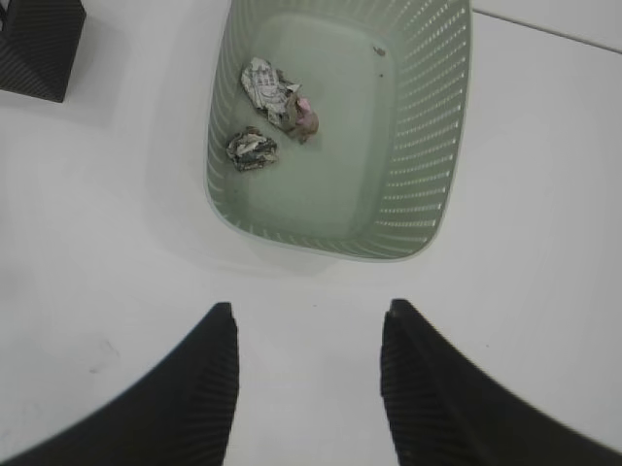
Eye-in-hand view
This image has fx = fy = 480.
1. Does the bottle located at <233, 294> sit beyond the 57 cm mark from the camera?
No bottle in this image.
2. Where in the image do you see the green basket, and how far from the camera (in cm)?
<437, 127>, 33.5 cm
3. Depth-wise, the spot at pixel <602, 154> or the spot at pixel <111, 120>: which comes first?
spot at pixel <111, 120>
